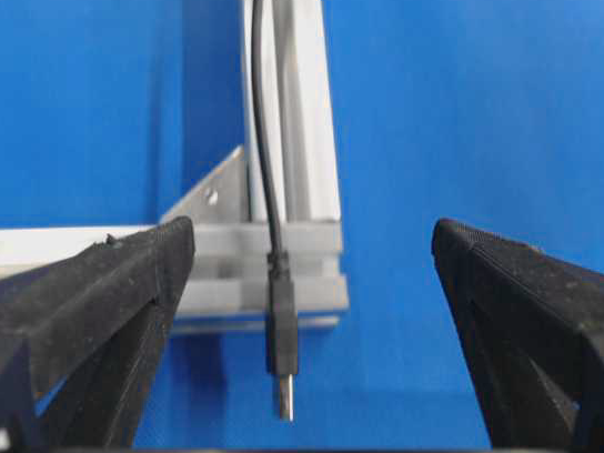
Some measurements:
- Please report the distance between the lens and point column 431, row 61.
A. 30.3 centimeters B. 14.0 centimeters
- A.
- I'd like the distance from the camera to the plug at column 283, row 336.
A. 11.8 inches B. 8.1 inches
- B.
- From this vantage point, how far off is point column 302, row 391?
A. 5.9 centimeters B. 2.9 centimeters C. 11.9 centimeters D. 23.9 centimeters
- D.
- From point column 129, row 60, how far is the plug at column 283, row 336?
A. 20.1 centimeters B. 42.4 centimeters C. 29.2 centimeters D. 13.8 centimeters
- D.
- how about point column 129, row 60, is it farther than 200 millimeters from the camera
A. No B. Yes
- B.
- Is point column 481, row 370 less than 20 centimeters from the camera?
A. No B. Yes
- B.
